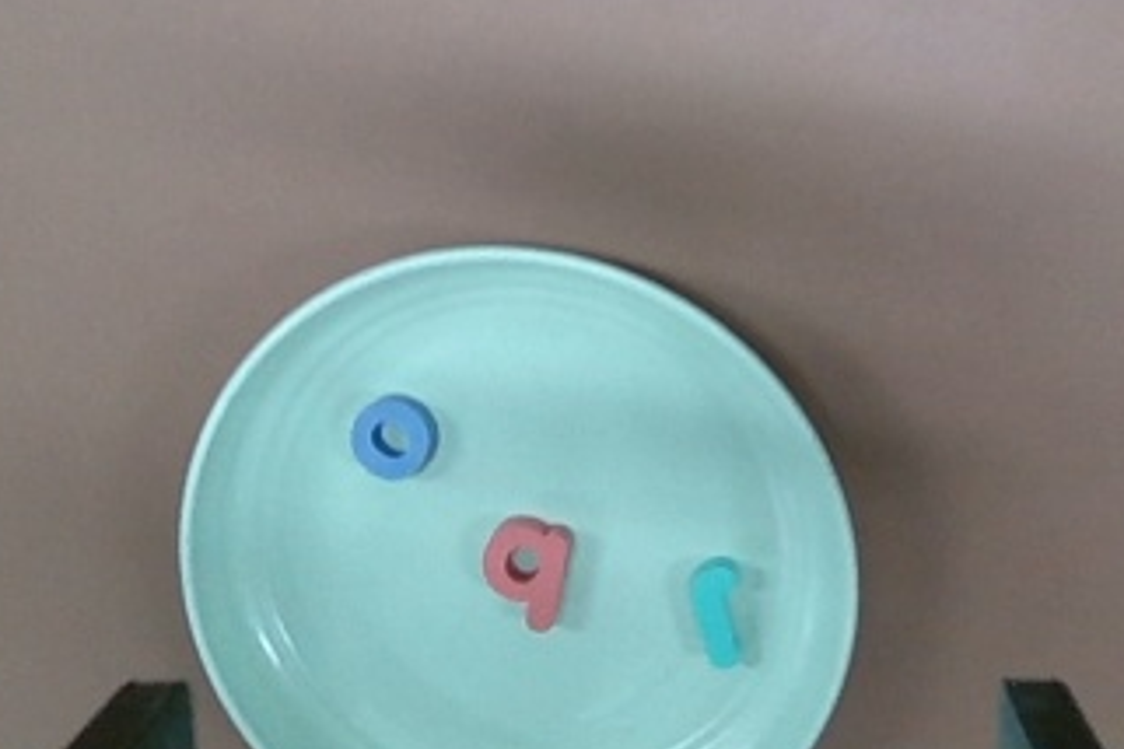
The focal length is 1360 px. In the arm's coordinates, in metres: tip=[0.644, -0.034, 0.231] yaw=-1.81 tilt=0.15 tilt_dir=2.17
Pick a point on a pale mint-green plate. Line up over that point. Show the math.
Pale mint-green plate: pixel (295, 656)
Spot straight below the gripper: (735, 248)
Gap right in the picture ≈ -0.137 m
Gap up in the picture ≈ -0.127 m
Picture right, in the arm's axes = (cos(yaw), sin(yaw)) = (cos(-1.81), sin(-1.81)) = (-0.237, -0.972)
Picture up, in the arm's axes = (-sin(yaw), cos(yaw)) = (0.972, -0.237)
Move = gap right × picture right + gap up × picture up = -0.137 × (-0.237, -0.972) + (-0.127) × (0.972, -0.237) = (-0.091, 0.163) m
New position = tip + move = (0.644, -0.034) + (-0.091, 0.163) = (0.553, 0.129) m
Length of the move = √((-0.091)² + 0.163²) = 0.187 m
Lined up already (within 0.02 m)? 0.187 ≥ 0.02, so no
